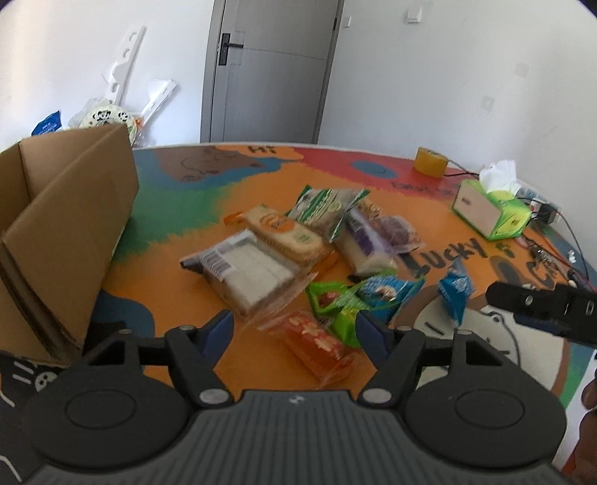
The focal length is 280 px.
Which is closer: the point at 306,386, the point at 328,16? the point at 306,386
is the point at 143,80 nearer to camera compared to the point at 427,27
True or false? false
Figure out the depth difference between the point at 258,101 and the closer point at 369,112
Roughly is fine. about 1ft
